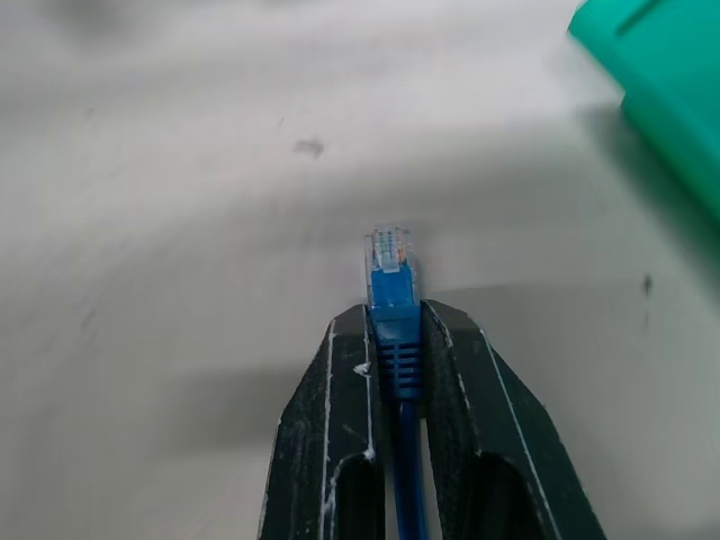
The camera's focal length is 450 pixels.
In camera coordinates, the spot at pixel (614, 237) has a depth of 4.5 in.
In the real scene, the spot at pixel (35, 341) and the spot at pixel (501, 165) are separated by 4.9 in, point to point.
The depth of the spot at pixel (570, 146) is 5.1 in.
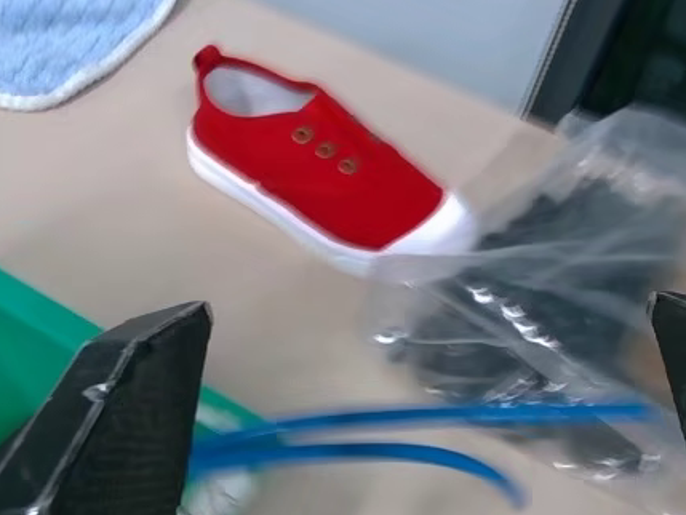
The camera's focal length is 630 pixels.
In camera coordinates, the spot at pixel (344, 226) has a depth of 11.8 in.
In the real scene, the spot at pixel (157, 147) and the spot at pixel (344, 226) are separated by 5.3 in, point to point.
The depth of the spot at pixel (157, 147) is 14.4 in.
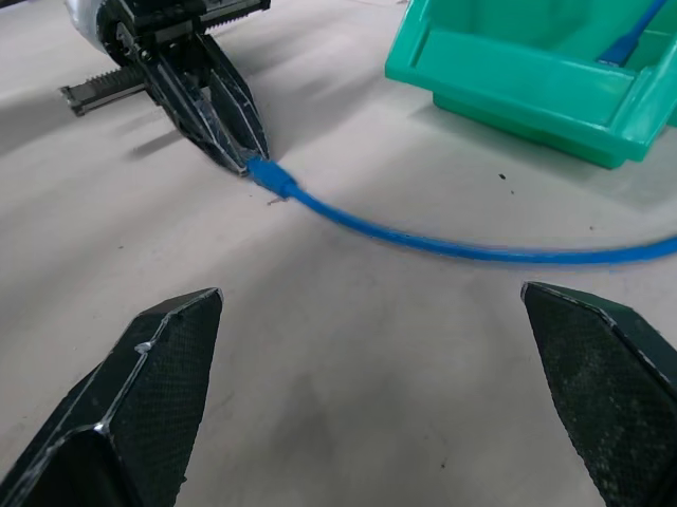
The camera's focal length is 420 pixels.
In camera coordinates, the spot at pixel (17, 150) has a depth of 9.7 in.
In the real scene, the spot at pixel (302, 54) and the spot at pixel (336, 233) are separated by 6.7 in, point to point.
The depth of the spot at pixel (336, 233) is 6.3 in.
